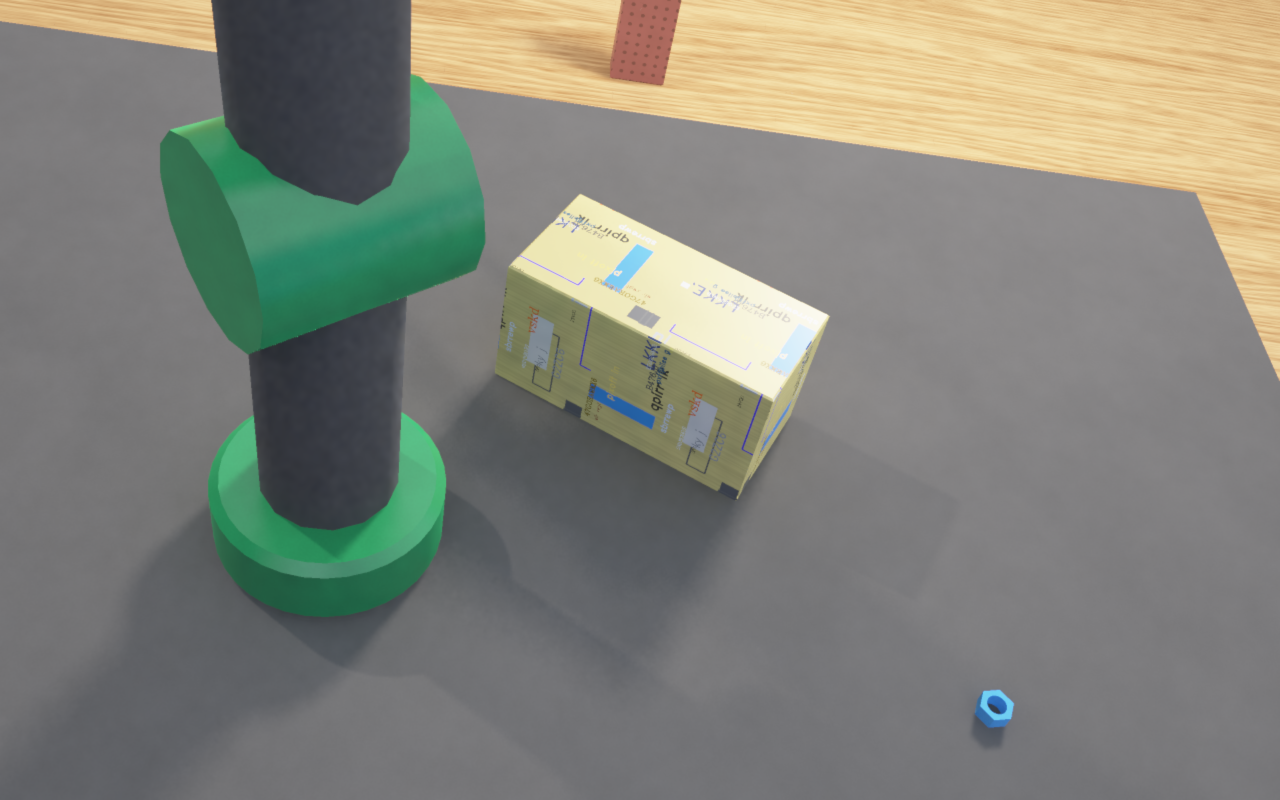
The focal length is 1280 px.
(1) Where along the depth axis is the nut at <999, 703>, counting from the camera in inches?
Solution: 20.5
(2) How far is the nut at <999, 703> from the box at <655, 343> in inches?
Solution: 8.0
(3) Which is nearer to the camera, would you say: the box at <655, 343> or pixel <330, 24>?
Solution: pixel <330, 24>
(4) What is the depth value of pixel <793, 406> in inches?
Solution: 23.7
